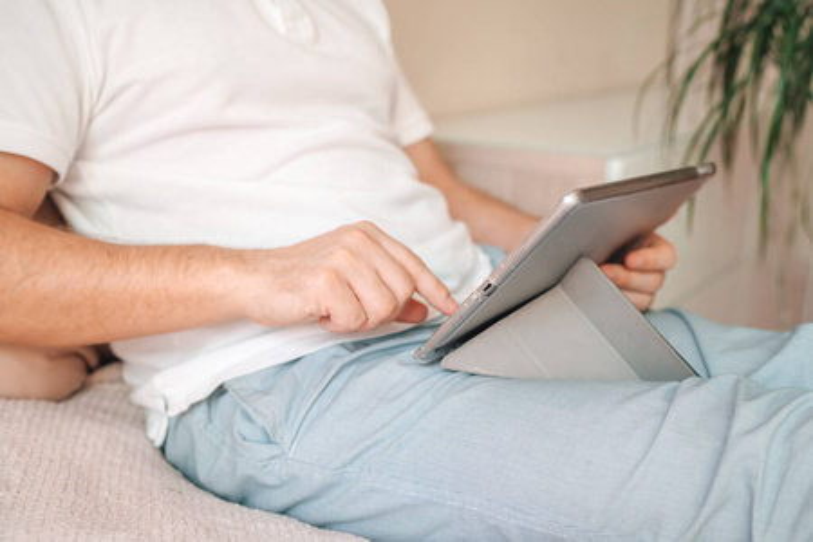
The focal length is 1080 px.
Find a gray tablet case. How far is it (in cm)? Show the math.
Location: (571, 291)
Opposite edges: (467, 371), (712, 172)
Span in pixels = √((712 − 467)² + (371 − 172)²) = 316 px
Physical span ≈ 24.5 cm
Depth = focal length × physical span / span in pixels = 1080 × 24.5 / 316 = 83.7 cm
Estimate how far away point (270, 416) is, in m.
0.831
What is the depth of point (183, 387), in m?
0.874
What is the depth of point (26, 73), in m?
0.809
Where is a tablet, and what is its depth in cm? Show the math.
Location: (566, 244)
Opposite edges: (418, 349), (710, 165)
Span in pixels = √((710 − 418)² + (349 − 165)²) = 345 px
Physical span ≈ 25.5 cm
Depth = focal length × physical span / span in pixels = 1080 × 25.5 / 345 = 79.8 cm
